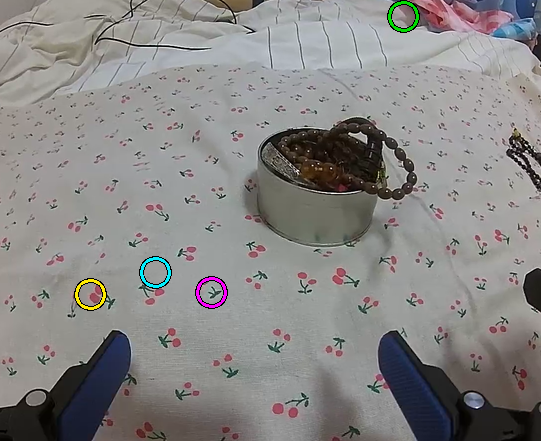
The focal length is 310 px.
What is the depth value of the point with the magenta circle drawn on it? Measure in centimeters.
17.5cm
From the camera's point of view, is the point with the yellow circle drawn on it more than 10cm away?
yes
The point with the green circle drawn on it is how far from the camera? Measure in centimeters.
69.9cm
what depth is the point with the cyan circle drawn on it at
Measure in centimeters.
18.1cm
